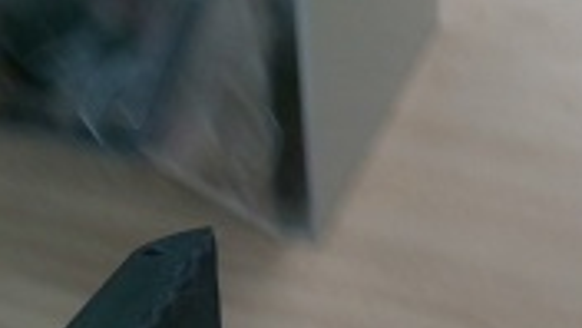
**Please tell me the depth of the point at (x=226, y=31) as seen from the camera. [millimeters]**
169 mm

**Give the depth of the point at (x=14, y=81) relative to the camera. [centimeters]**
18.5 cm

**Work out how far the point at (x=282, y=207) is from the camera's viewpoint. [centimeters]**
22.1 cm

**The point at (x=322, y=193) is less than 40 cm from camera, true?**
Yes

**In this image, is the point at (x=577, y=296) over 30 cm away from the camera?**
No

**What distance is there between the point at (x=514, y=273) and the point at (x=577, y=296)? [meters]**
0.019 m

